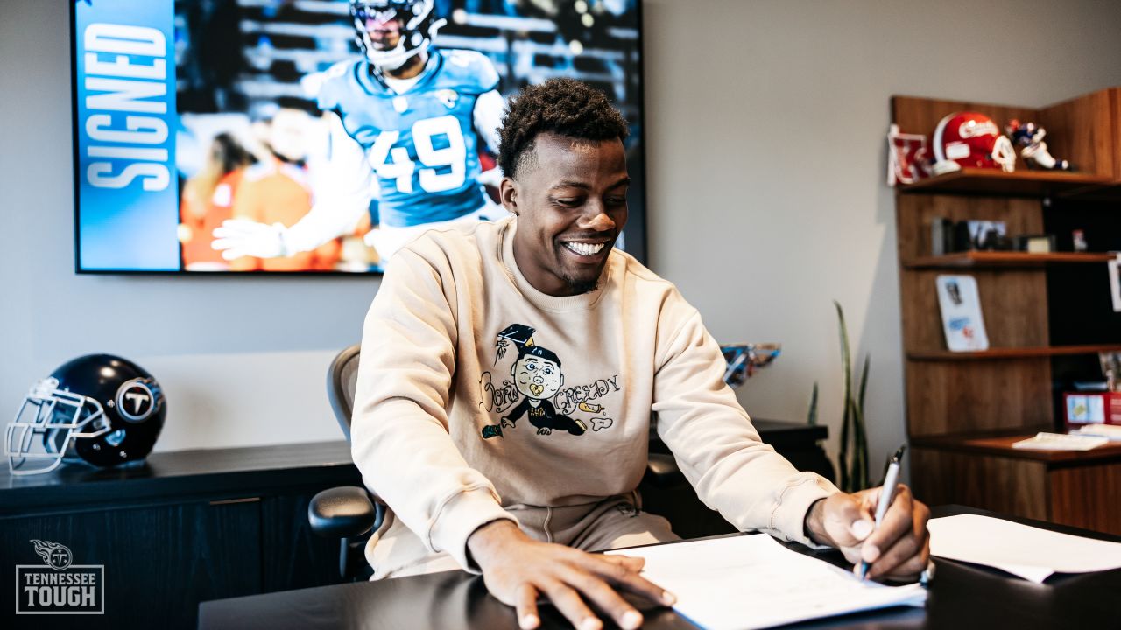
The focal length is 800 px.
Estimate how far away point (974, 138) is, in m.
3.219
